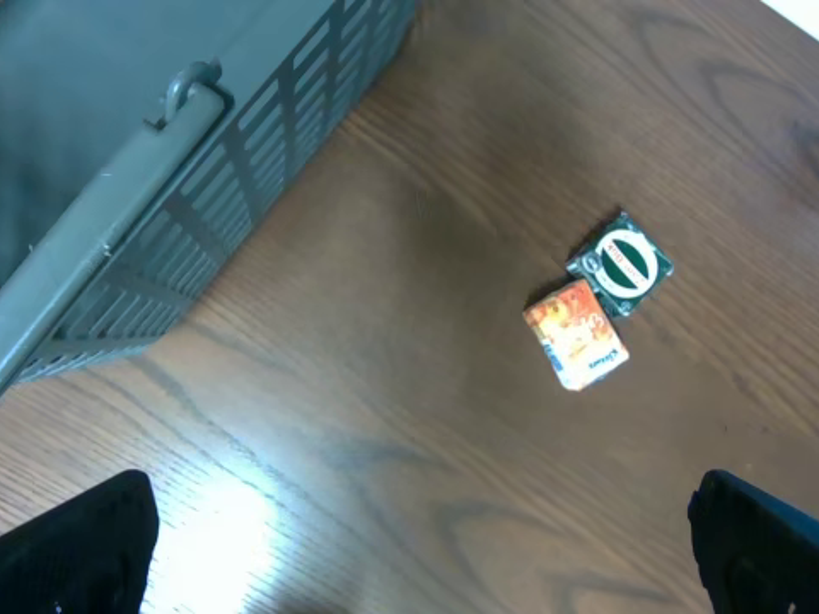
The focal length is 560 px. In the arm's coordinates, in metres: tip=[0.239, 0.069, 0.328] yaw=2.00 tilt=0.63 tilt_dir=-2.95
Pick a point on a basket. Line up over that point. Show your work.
Basket: at (52, 246)
Where the gripper would land: (339, 415)
Gap right in the image ≈ -0.097 m
Gap up in the image ≈ 0.060 m
Image right, in the arm's axes = (cos(yaw), sin(yaw)) = (cos(2.00), sin(2.00)) = (-0.416, 0.909)
Image up, in the arm's axes = (-sin(yaw), cos(yaw)) = (-0.909, -0.416)
Move = gap right * image right + gap up * image up = -0.097 * (-0.416, 0.909) + 0.060 * (-0.909, -0.416) = (-0.014, -0.113) m
New position = tip + move = (0.239, 0.069) + (-0.014, -0.113) = (0.225, -0.044) m
Length of the move = sqrt((-0.014)^2 + (-0.113)^2) = 0.114 m
Lined up before moving (within 0.02 m)? 0.114 >= 0.02, so no
